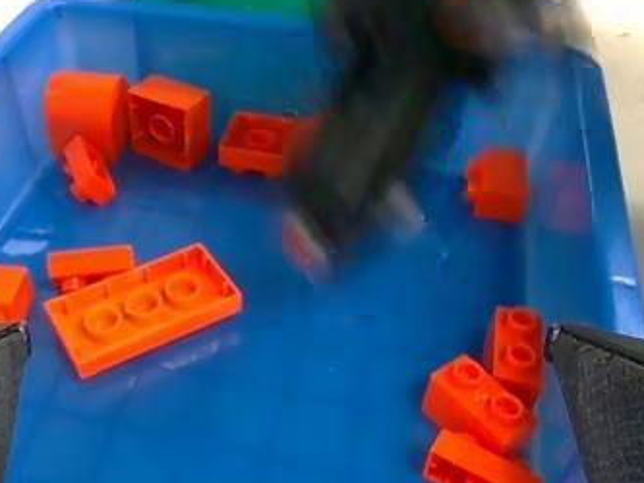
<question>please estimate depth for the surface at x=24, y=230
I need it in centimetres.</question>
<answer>Relative to the camera, the surface at x=24, y=230 sits at a depth of 29.3 centimetres.</answer>
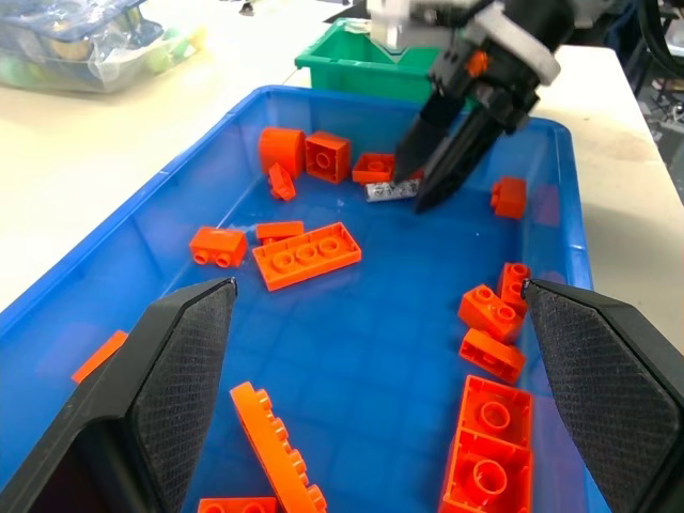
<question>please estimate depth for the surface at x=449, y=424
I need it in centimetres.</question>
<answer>Relative to the camera, the surface at x=449, y=424 sits at a depth of 19.5 centimetres.</answer>
